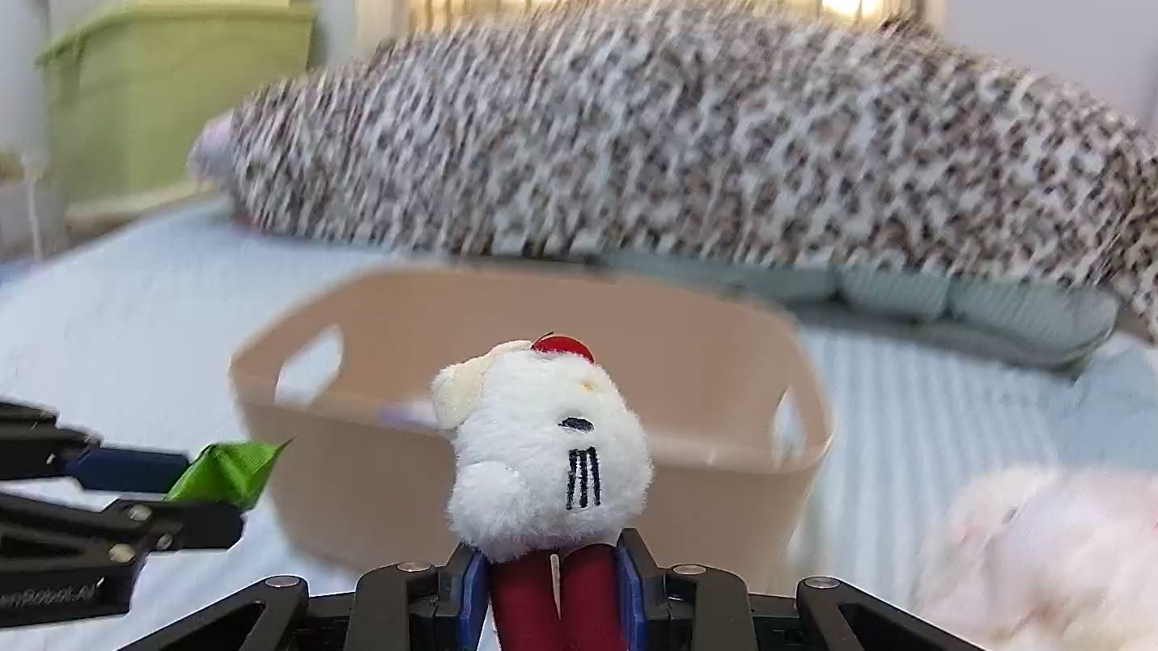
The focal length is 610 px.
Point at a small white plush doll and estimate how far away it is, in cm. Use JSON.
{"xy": [549, 445], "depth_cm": 11.6}
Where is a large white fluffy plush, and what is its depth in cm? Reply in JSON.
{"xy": [1053, 569], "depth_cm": 15.9}
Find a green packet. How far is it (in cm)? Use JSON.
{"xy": [226, 471], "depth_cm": 19.4}
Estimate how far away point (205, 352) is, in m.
0.515
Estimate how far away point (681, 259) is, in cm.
66.6
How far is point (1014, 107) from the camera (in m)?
0.447
